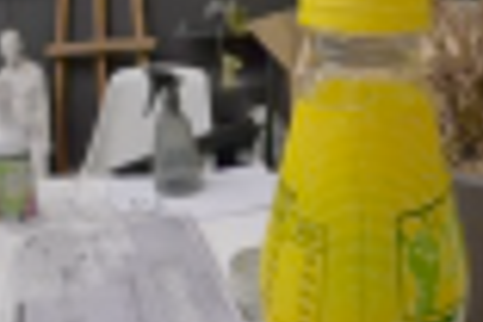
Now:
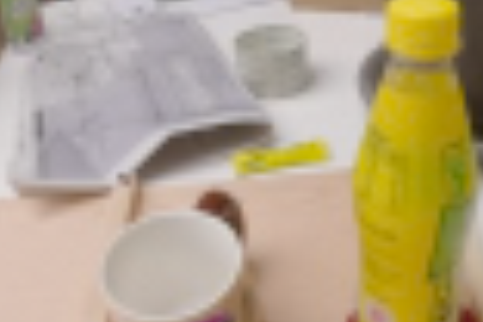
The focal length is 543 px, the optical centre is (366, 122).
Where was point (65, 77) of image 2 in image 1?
[52, 270]
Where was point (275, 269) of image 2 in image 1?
out of view
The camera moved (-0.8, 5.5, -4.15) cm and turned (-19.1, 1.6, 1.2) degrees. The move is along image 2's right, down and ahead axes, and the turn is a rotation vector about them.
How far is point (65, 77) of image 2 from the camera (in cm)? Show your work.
Match in image 1: (52, 270)
Lens distortion: too large to triangulate
Estimated depth ≈ 62.7 cm
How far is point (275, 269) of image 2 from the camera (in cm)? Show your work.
Match in image 1: out of view, so can't triangulate
Estimated depth ≈ 39.3 cm
